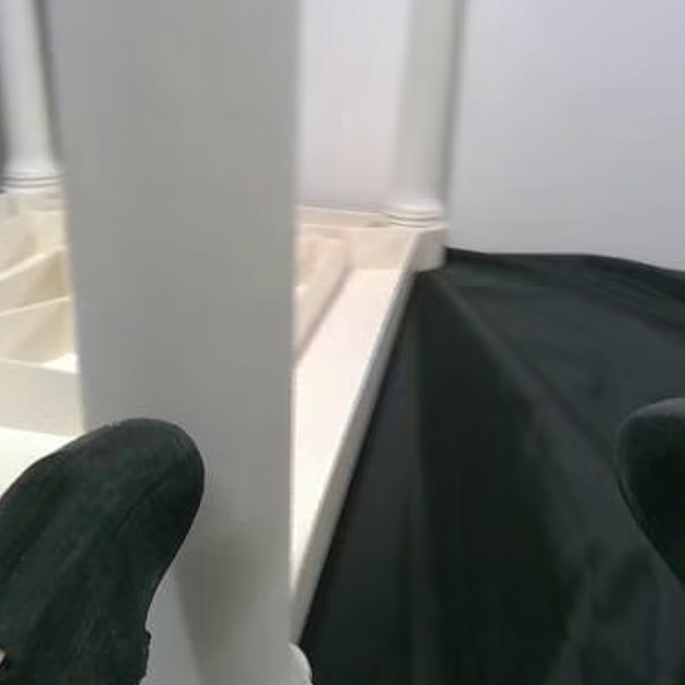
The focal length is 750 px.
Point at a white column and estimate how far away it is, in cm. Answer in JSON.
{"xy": [417, 199], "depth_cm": 54.2}
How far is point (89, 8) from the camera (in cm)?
9.7
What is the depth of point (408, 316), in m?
0.52
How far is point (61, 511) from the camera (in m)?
0.07
